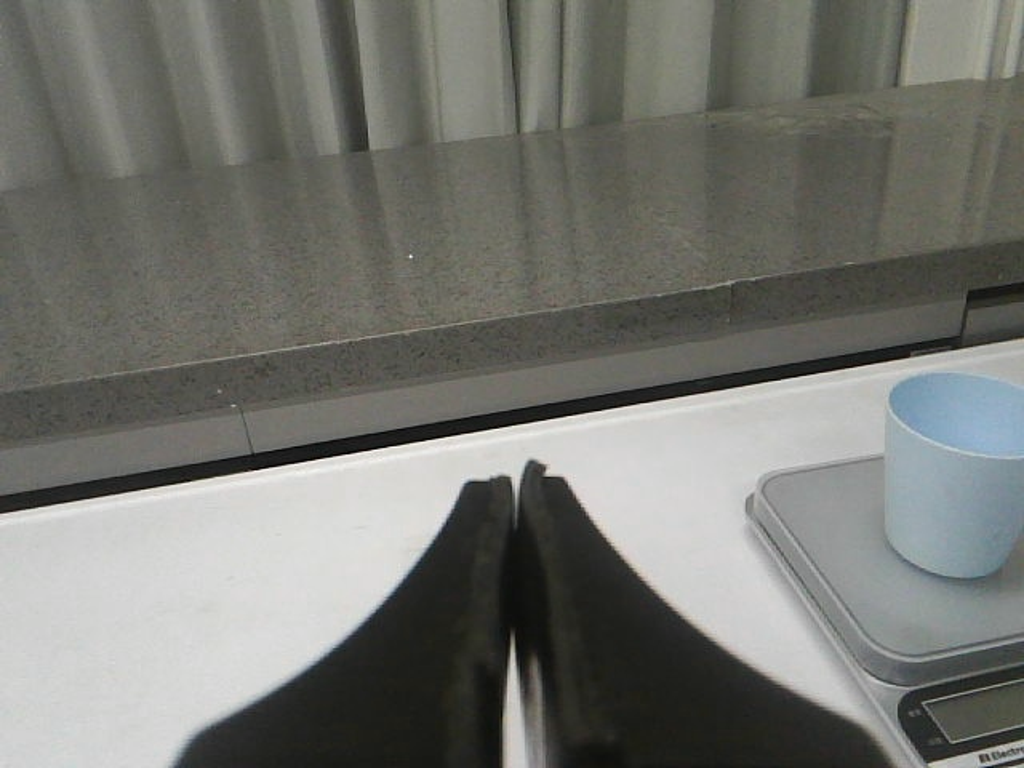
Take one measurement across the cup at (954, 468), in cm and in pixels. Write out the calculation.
Real size ≈ 10.1 cm
Edge pixels: (954, 373), (954, 576)
Size in pixels = 576 - 373 = 203 px
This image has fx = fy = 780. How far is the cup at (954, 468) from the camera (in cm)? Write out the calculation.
Depth = focal length · real size / size in pixels = 780 · 10.1 / 203 = 38.8 cm
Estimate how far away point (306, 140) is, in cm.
111.9
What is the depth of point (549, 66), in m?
1.124
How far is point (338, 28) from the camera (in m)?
1.069
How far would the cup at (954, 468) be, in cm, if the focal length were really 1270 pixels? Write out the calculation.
Depth = focal length · real size / size in pixels = 1270 · 10.1 / 203 = 63.2 cm
